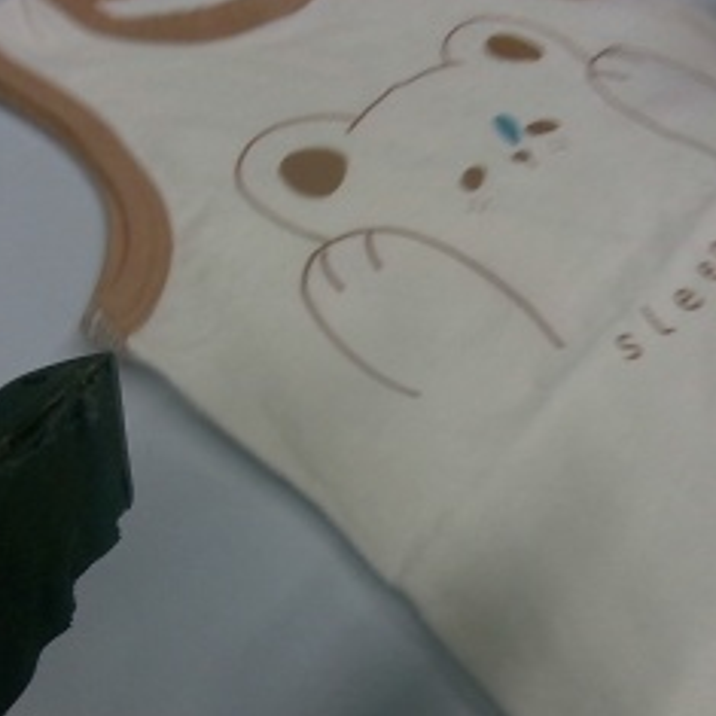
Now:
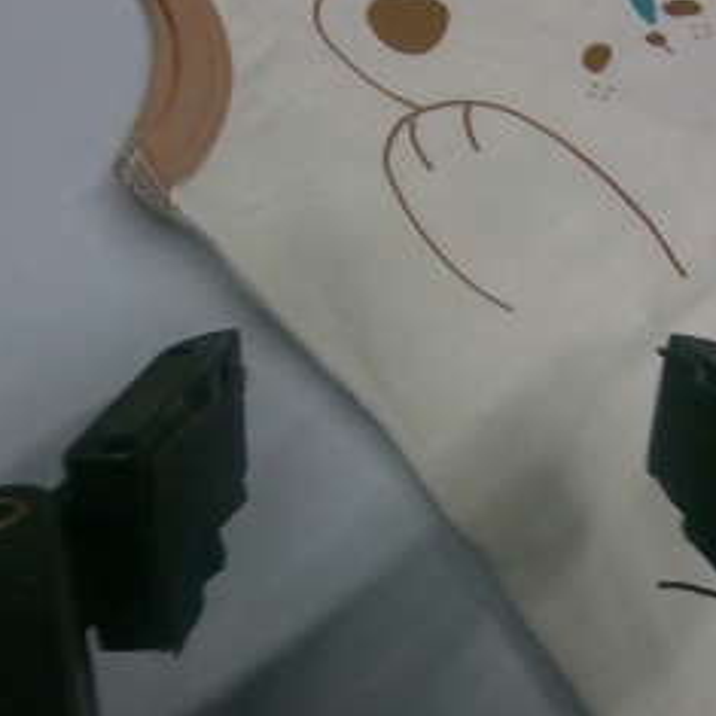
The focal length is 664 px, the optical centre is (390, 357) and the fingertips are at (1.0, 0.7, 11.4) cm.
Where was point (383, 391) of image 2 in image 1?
[315, 477]
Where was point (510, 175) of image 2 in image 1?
[408, 285]
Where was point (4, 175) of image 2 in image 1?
out of view
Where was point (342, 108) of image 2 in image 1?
[264, 250]
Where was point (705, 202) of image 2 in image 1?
[573, 284]
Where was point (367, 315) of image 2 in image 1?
[297, 417]
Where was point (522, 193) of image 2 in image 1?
[419, 299]
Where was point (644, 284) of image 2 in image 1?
[528, 359]
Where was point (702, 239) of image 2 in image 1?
[573, 314]
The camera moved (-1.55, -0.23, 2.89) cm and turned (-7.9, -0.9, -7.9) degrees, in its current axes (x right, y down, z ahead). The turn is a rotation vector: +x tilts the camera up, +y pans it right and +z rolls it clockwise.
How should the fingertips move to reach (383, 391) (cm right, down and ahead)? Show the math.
Match in image 1: (315, 477)
Lens distortion: small
Corrected for the turn = (315, 477) rotated by (7.9, 0.9, 7.9) degrees = (317, 374)
Parallax in x = 317 - 383 = -66 px
Pixels from centre = 317 - 390 = -73 px
Depth = (focal length · move right - pixels from centre · move ahead) / parallax = (664 · (-1.55) - (-73) · 2.89) / (-66) = (-1029.2 - (-210.97)) / (-66) = -818.23 / (-66) = 12.4 cm
Right of the camera = (x - centre x) · depth / focal length = (383 - 390) · 12.4 / 664 = -0.1 cm
Down from the camera = (y - centre y) · depth / focal length = (391 - 357) · 12.4 / 664 = 0.6 cm
Offset = (right, down, depth) - fingertips = (-0.1, 0.6, 12.4) - (1.0, 0.7, 11.4) = (-1.1, -0.1, 1.0) cm
Would closing now pinch that exact spot? maybe
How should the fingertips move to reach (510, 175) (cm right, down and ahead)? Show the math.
Match in image 1: (408, 285)
Lens distortion: small
Corrected for the turn = (408, 285) rotated by (7.9, 0.9, 7.9) degrees = (435, 195)
Parallax in x = 435 - 510 = -75 px
Pixels from centre = 435 - 390 = 45 px
Depth = (focal length · move right - pixels from centre · move ahead) / parallax = (664 · (-1.55) - 45 · 2.89) / (-75) = (-1029.2 - 130.05) / (-75) = -1159.25 / (-75) = 15.5 cm
Right of the camera = (x - centre x) · depth / focal length = (510 - 390) · 15.5 / 664 = 2.8 cm
Down from the camera = (y - centre y) · depth / focal length = (175 - 357) · 15.5 / 664 = -4.2 cm
Offset = (right, down, depth) - fingertips = (2.8, -4.2, 15.5) - (1.0, 0.7, 11.4) = (1.8, -4.9, 4.1) cm
Would closing now pinch that exact spot? no
